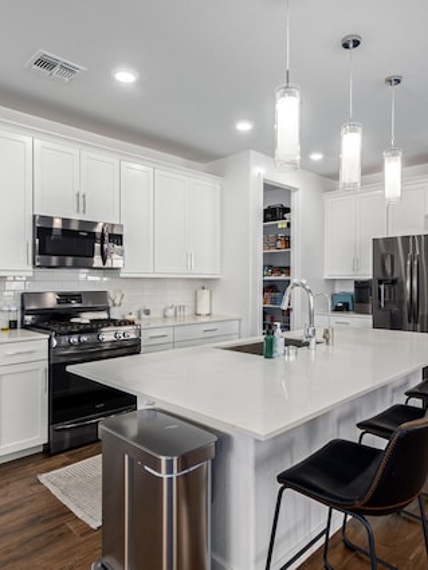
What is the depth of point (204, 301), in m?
4.836
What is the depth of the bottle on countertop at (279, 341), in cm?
235.8
